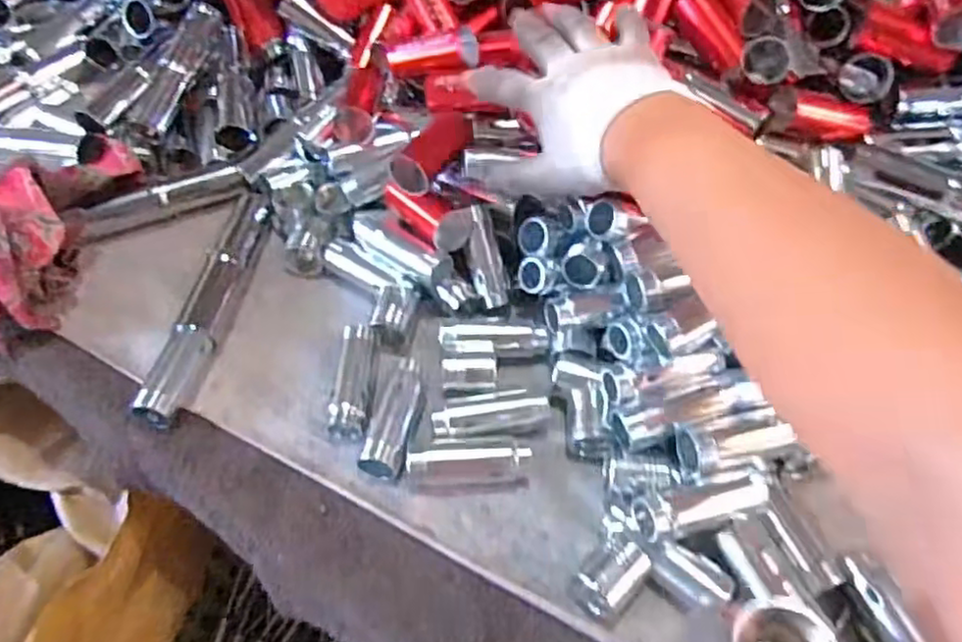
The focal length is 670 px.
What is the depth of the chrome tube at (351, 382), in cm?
41.2
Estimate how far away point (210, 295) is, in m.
0.432
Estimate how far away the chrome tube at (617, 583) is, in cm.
34.2
